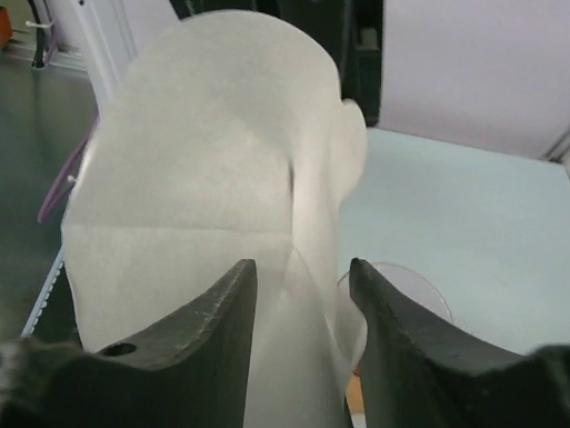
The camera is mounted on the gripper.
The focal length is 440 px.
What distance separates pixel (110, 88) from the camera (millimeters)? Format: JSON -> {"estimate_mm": 486}
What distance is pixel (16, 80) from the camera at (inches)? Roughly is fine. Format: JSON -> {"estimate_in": 30}
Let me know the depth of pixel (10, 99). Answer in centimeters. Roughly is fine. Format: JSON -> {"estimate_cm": 73}
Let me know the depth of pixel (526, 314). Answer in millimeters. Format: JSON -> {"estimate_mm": 637}
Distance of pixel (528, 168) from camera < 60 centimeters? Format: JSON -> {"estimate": false}
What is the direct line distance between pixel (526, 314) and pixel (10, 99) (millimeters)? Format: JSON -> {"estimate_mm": 890}
